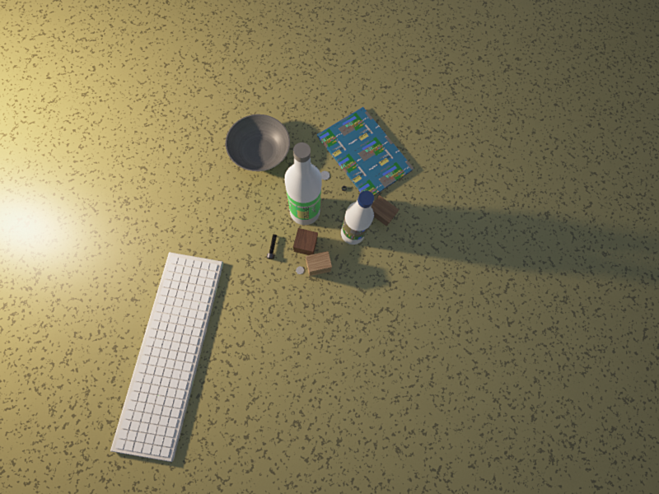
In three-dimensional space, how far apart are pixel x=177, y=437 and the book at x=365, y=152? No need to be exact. 799 mm.
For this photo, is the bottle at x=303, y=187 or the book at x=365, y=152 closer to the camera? The bottle.
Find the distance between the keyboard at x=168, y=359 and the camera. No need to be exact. 795 mm.
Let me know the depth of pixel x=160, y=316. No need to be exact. 815 mm.
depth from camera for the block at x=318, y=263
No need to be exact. 821 mm.
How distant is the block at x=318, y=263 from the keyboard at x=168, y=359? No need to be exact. 394 mm.
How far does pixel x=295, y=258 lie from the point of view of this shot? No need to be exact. 882 mm.
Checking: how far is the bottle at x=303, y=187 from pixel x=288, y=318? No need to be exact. 320 mm.
